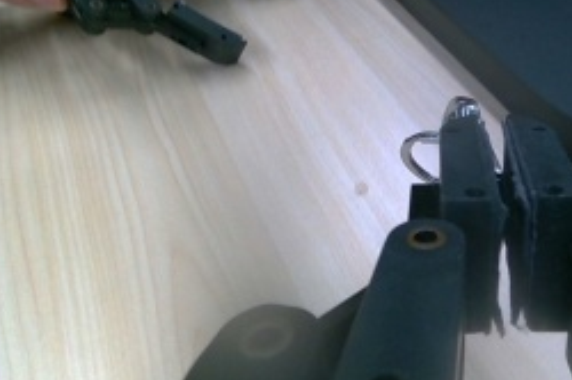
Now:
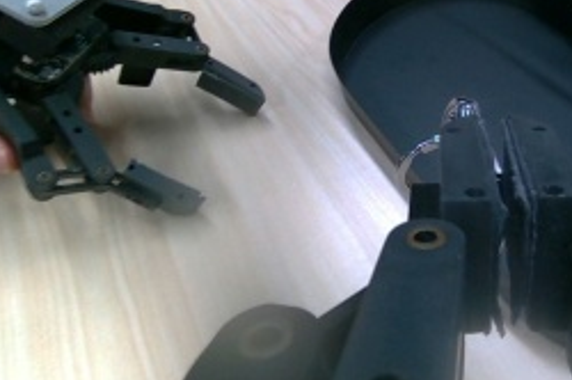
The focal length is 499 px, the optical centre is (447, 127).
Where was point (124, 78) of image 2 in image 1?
out of view
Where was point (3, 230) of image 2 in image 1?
[44, 88]
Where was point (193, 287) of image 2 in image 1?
[229, 130]
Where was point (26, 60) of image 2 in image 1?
out of view
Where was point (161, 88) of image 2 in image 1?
out of view
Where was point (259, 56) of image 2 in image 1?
out of view
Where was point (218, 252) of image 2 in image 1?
[252, 102]
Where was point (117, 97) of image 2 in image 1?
out of view
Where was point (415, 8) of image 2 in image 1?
out of view
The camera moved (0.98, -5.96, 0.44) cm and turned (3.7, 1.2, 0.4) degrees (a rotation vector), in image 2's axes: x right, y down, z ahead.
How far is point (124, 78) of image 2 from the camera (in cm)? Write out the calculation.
Match in image 1: out of view, so can't triangulate
Estimated depth ≈ 30.4 cm
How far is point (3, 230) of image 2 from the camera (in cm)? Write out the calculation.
Match in image 1: (44, 88)
Lens distortion: small
With the camera's turn undone = (44, 88) rotated by (-3.7, -1.2, -0.4) degrees = (27, 123)
Disparity in y = 123 - 230 = -107 px
Pixels from centre = 123 - 127 = -4 px
Depth = (focal length · move down - pixels from centre · move ahead) / disparity = (499 · (-5.96) - (-4) · 0.44) / (-107) = (-2974.04 - (-1.76)) / (-107) = -2972.28 / (-107) = 27.8 cm
